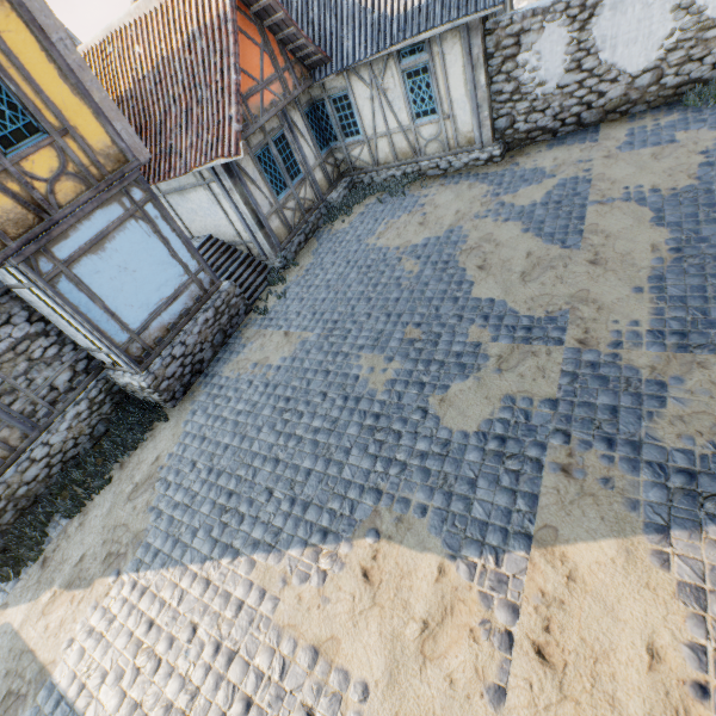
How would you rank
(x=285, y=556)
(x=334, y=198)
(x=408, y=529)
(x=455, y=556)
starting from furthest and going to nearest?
(x=334, y=198) → (x=285, y=556) → (x=408, y=529) → (x=455, y=556)

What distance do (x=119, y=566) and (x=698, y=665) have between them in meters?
7.54

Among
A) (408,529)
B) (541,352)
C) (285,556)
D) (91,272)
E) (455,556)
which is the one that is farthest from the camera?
(91,272)

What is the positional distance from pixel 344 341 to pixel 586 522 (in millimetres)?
5175

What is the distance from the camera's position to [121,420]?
8.80 meters

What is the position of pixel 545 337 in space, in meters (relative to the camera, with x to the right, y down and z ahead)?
(3.07, -0.34, 6.32)

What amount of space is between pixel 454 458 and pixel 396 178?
9665mm

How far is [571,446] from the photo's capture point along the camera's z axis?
16.4ft

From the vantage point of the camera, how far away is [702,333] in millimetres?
5427

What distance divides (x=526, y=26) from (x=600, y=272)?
669cm

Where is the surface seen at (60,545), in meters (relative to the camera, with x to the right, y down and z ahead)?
(-5.59, 3.53, 7.00)

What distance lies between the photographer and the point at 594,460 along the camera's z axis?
480cm

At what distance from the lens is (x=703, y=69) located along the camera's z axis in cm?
928

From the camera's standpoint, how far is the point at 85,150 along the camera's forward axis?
7036mm

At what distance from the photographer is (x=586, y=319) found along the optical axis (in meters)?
6.27

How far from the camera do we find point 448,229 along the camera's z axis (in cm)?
955

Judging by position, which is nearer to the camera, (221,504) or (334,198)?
(221,504)

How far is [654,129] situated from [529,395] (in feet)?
27.1

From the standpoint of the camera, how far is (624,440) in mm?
4829

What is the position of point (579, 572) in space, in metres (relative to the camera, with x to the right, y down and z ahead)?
(2.36, 2.29, 4.10)

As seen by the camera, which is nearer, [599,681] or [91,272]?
[599,681]

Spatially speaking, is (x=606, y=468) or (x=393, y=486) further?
(x=393, y=486)

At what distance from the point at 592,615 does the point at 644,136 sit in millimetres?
10426
